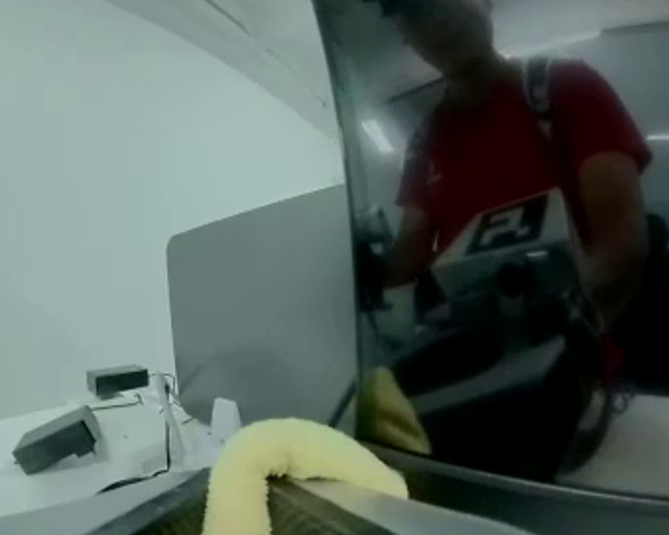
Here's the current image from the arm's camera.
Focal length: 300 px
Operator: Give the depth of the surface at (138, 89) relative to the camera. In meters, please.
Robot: 1.179 meters
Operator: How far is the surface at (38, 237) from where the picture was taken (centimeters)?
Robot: 69.8 centimeters
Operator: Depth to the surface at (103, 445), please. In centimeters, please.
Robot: 22.7 centimeters
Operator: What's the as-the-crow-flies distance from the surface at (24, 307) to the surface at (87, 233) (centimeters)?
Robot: 37.9 centimeters
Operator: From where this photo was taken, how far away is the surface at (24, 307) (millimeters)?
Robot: 617 millimeters
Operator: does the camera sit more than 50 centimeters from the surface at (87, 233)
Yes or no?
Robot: Yes
